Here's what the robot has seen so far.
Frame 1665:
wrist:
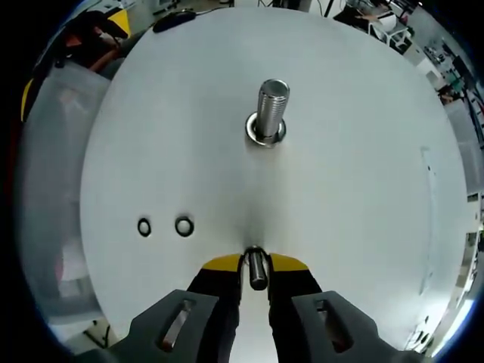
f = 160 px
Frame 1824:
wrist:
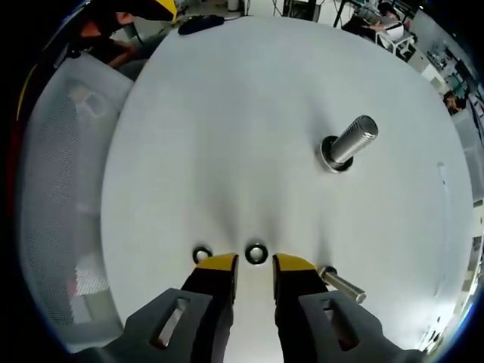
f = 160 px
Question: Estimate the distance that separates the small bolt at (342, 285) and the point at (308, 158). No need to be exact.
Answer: Roughly 0.11 m.

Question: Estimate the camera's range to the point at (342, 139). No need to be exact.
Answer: It's roughly 0.10 m from the lens.

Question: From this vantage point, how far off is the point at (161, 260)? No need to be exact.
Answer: Close to 0.12 m.

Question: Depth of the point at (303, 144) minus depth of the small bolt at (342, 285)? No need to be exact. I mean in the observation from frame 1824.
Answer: 0.06 m, approximately.

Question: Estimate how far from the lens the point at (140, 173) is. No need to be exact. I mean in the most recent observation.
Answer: It's roughly 0.14 m from the lens.

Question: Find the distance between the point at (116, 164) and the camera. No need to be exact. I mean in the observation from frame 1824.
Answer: I'd say 0.15 m.

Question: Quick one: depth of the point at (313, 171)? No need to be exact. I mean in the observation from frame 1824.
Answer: 0.14 m, roughly.

